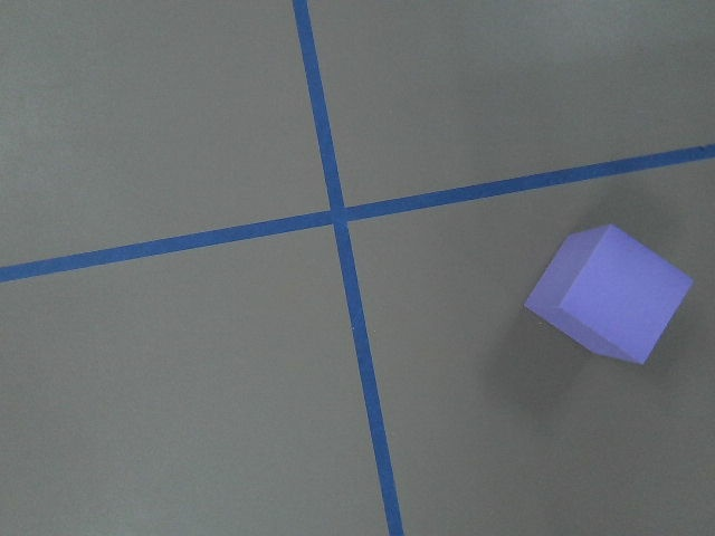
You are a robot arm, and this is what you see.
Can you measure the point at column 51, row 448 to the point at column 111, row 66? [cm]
27 centimeters

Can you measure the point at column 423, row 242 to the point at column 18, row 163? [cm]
29 centimeters

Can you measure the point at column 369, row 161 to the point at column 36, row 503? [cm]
33 centimeters

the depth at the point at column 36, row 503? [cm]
It's about 35 centimeters away.

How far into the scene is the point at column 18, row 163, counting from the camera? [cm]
That's 36 centimeters.

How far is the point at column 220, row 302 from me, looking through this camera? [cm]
Looks like 36 centimeters.

